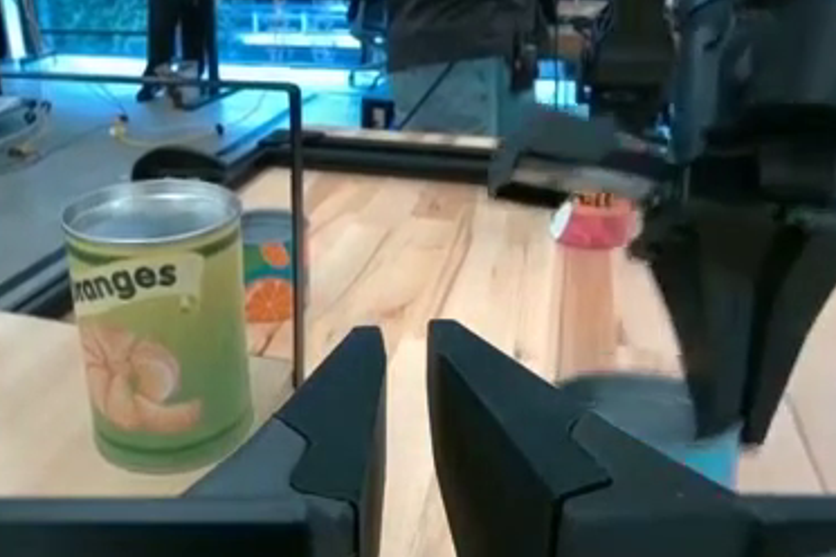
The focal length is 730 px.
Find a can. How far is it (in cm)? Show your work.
Location: (153, 230)
Edges: (149, 183), (168, 470)
Size in pixels = sqrt((168 - 149)**2 + (470 - 183)**2) = 288 px
True size ~ 11.2 cm
Distance from the camera = focal length * true size / size in pixels = 730 * 11.2 / 288 = 28.4 cm
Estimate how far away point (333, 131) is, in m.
0.899
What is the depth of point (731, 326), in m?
0.237
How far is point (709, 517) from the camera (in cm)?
3.9
